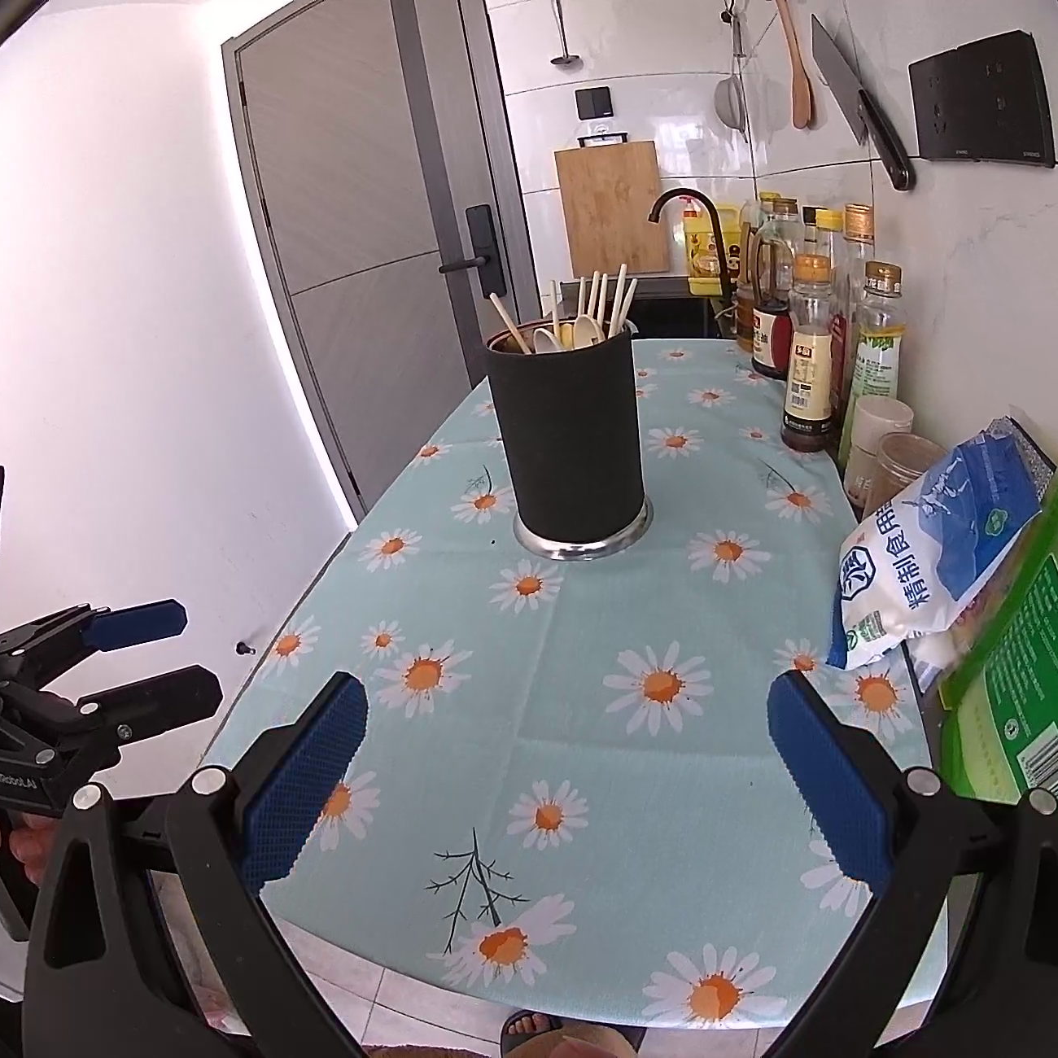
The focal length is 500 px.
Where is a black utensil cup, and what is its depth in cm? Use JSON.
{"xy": [567, 409], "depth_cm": 32.3}
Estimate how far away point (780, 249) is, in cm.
53.0
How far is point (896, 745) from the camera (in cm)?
21.9
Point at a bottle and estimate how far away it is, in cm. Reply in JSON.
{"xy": [806, 413], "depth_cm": 44.4}
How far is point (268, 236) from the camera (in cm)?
121.6
